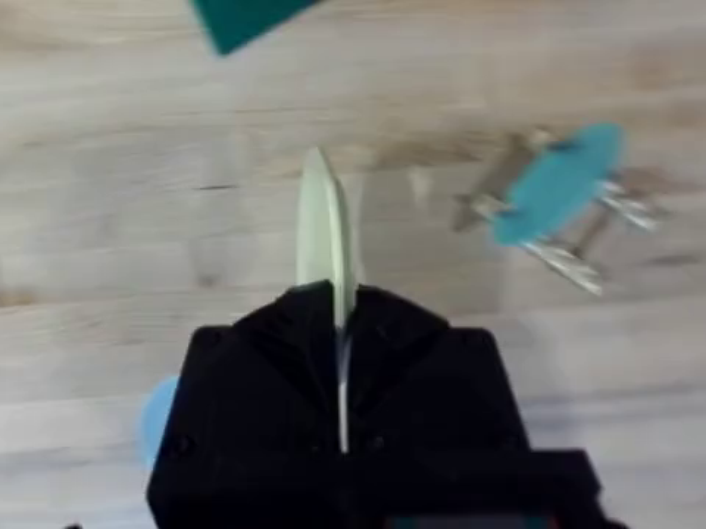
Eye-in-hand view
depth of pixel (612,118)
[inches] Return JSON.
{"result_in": 18.2}
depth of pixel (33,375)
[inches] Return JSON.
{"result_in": 19.6}
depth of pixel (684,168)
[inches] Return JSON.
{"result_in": 18.3}
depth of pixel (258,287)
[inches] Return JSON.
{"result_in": 19.1}
